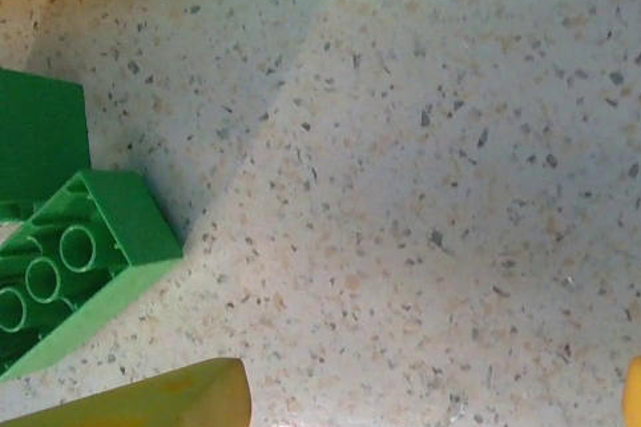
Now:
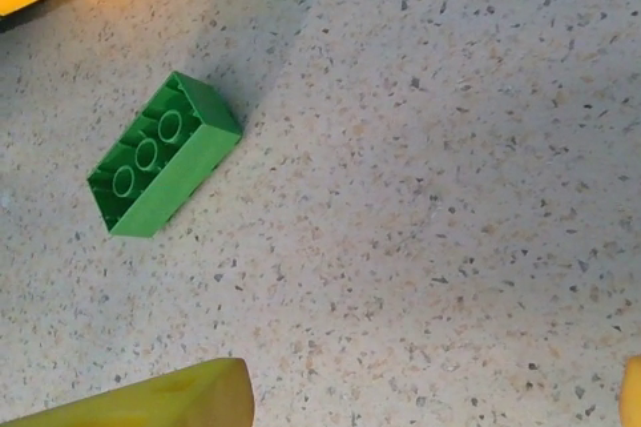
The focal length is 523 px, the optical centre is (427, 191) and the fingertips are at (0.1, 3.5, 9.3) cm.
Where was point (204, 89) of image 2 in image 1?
[123, 184]
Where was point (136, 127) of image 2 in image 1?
[24, 234]
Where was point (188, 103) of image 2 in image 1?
[102, 222]
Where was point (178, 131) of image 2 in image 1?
[92, 259]
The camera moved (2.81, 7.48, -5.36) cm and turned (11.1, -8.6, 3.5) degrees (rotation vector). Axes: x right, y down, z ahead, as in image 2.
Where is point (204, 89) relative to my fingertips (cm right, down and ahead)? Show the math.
In image 1: (123, 184)
Lens distortion: small
Without the rotation = (123, 184) rotated by (-11.1, 8.6, -3.5) degrees = (219, 299)
Parallax in y = 299 - 89 = 210 px
Pixels from centre = 299 - 191 = 108 px
Depth = (focal length × move down - pixels from centre × move ahead) / parallax = (523 × 7.48 - 108 × (-5.36)) / 210 = (3912.04 - (-578.88)) / 210 = 4490.92 / 210 = 21.4 cm
Right of the camera = (x - centre x) × depth / focal length = (204 - 427) × 21.4 / 523 = -9.1 cm
Down from the camera = (y - centre y) × depth / focal length = (89 - 191) × 21.4 / 523 = -4.2 cm
From the fingertips = (right, down, depth) - fingertips = (-9.1, -4.2, 21.4) - (0.1, 3.5, 9.3) = (-9.2, -7.7, 12.1) cm
Between the fingers? no
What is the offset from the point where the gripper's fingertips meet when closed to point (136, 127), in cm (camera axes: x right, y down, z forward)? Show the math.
In image 1: (24, 234)
Lens distortion: small
Without the rotation = (24, 234) rotated by (-11.1, 8.6, -3.5) degrees = (131, 351)
Parallax in y = 351 - 127 = 224 px
Pixels from centre = 351 - 191 = 160 px
Depth = (focal length × move down - pixels from centre × move ahead) / parallax = (523 × 7.48 - 160 × (-5.36)) / 224 = (3912.04 - (-857.6)) / 224 = 4769.64 / 224 = 21.3 cm
Right of the camera = (x - centre x) × depth / focal length = (136 - 427) × 21.3 / 523 = -11.9 cm
Down from the camera = (y - centre y) × depth / focal length = (127 - 191) × 21.3 / 523 = -2.6 cm
From the fingertips = (right, down, depth) - fingertips = (-11.9, -2.6, 21.3) - (0.1, 3.5, 9.3) = (-12.0, -6.1, 12.0) cm
Between the fingers? no
